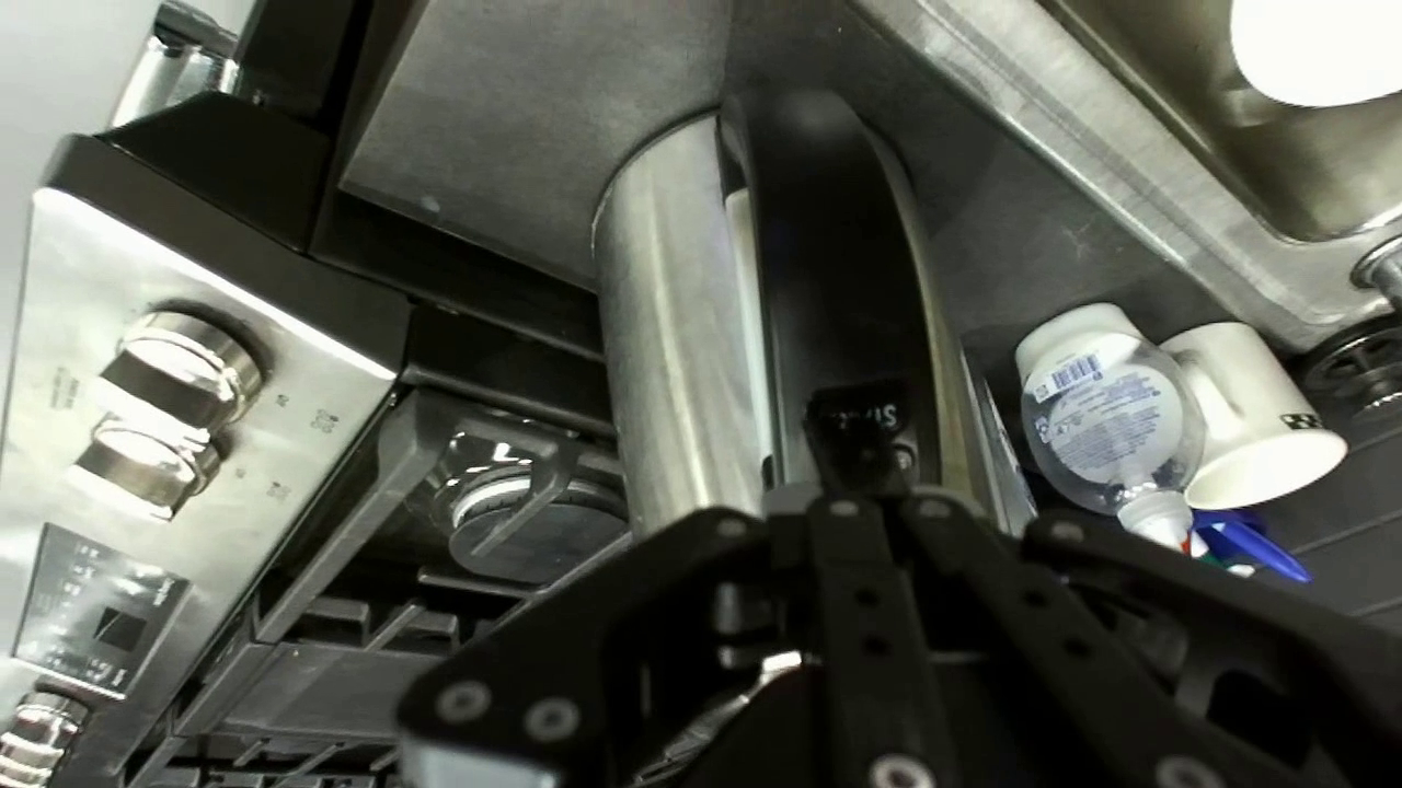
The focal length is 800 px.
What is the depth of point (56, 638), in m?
0.57
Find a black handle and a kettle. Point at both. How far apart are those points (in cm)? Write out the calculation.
Black handle: at (839, 277), depth ≈ 18.9 cm
Kettle: at (781, 340), depth ≈ 18.6 cm
Offset across the image ≈ 2.1 cm
Depth offset = 18.9 - 18.6 = 0.3 cm
Straight-line distance = sqrt(offset across the image^2 + depth offset^2) = sqrt(2.1^2 + 0.3^2) = 2.1 cm
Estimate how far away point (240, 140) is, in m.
0.34
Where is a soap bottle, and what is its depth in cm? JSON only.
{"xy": [1112, 417], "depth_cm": 43.2}
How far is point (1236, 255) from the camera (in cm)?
43.2
